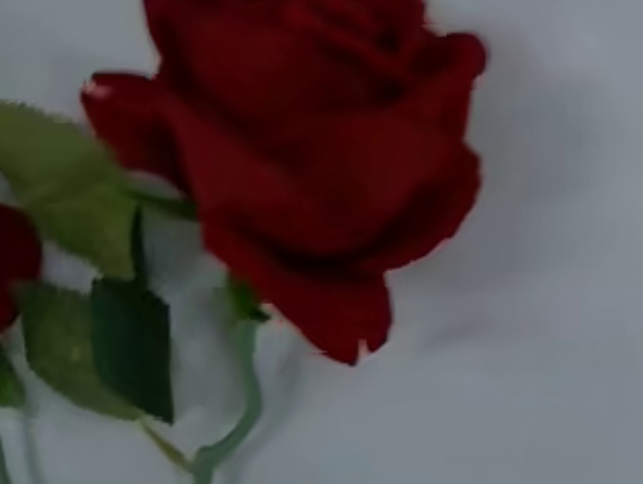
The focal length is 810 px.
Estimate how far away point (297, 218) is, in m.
0.167
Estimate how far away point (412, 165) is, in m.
0.176
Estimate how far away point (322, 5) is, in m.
0.159
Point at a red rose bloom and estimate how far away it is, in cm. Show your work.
Location: (314, 132)
Edge pixels: (145, 12), (454, 233)
Apparent span = √((454 − 145)² + (233 − 12)²) = 380 px
Physical span ≈ 8.2 cm
Depth = focal length × physical span / apparent span = 810 × 8.2 / 380 = 17.5 cm
